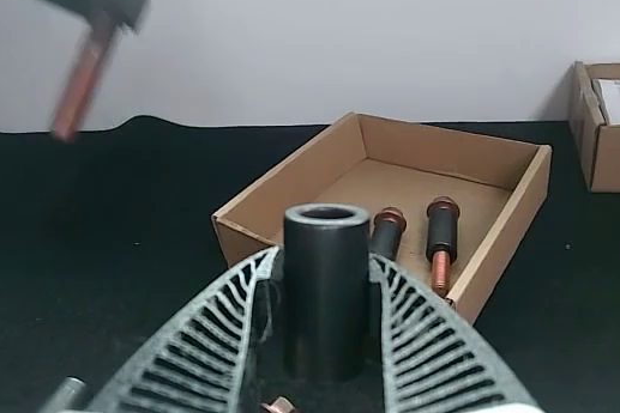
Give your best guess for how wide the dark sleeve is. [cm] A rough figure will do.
2 centimeters.
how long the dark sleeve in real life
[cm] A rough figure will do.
4 centimeters.
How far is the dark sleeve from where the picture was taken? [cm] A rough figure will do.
12 centimeters.
